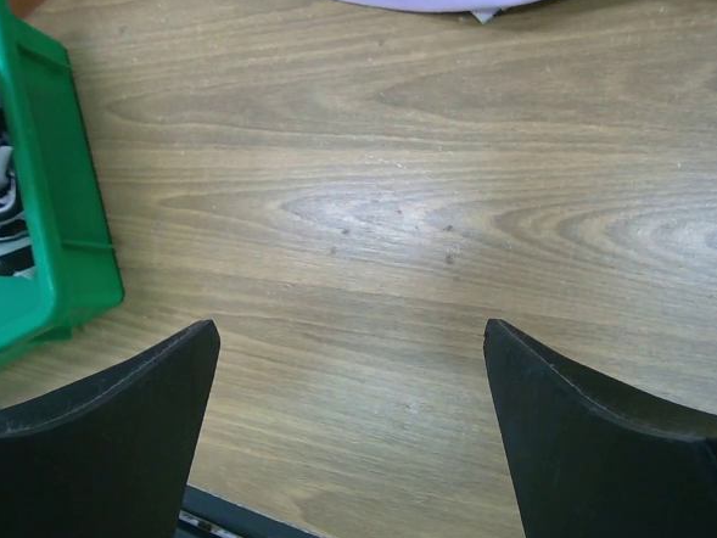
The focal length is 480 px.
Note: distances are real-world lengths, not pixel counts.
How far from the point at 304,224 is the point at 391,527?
17.4cm

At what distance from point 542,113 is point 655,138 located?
51mm

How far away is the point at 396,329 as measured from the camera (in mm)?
256

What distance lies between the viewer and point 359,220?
0.269 m

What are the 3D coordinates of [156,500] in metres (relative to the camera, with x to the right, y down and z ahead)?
(-0.045, 0.052, 0.106)

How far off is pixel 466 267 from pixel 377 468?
118 millimetres

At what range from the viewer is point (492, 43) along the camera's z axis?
24.4 centimetres

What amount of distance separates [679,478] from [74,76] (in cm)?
44.8

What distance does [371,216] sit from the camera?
26.6cm

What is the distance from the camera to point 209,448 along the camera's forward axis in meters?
0.302

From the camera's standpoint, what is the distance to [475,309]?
0.787 feet

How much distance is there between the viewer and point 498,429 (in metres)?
0.232

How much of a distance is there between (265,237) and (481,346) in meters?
0.143

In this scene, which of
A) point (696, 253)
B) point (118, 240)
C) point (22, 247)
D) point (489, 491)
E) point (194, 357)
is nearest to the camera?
point (194, 357)

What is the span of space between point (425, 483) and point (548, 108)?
0.199 m

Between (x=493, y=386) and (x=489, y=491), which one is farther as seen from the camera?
(x=489, y=491)

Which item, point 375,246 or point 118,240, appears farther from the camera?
point 118,240

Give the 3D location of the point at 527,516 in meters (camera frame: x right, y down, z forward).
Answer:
(0.039, 0.058, 0.109)

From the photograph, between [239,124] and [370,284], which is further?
[239,124]

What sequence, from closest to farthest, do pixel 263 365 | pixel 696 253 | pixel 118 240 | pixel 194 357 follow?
pixel 194 357
pixel 696 253
pixel 263 365
pixel 118 240

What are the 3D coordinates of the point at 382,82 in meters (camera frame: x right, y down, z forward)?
(0.014, -0.105, 0.267)

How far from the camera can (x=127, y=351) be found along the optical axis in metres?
0.336

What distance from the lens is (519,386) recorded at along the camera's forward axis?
0.114 meters
